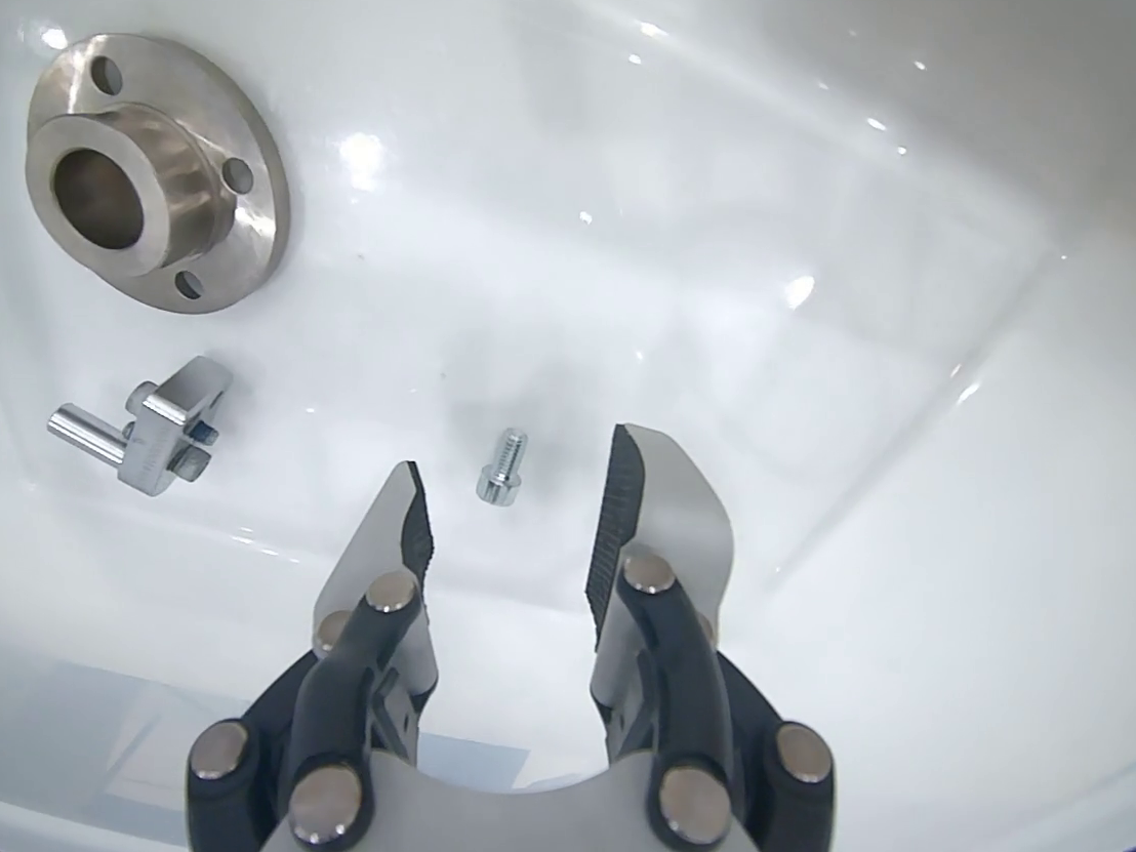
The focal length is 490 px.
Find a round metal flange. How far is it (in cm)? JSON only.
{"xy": [157, 200], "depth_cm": 9.3}
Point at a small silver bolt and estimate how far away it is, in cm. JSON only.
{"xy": [501, 468], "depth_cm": 15.2}
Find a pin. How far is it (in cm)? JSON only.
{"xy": [153, 424], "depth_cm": 12.4}
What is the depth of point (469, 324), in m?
0.134
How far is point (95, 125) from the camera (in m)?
0.085
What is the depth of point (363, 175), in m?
0.113
